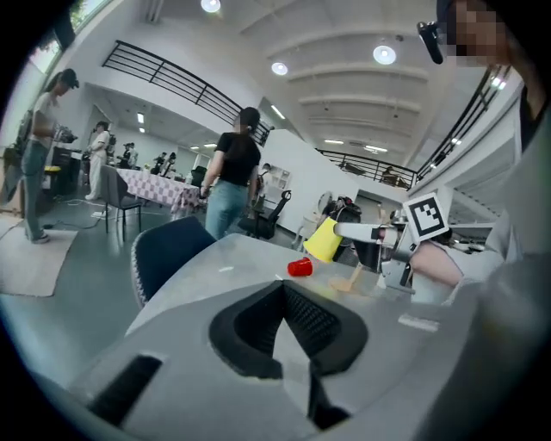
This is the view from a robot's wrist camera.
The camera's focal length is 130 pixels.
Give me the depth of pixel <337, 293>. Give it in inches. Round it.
It's 16 inches away.

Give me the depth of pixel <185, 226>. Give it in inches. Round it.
It's 14 inches away.

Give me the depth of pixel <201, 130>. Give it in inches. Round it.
It's 134 inches away.

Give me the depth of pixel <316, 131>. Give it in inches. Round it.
It's 290 inches away.

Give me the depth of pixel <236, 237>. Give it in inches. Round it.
It's 25 inches away.

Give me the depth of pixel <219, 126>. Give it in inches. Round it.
It's 135 inches away.

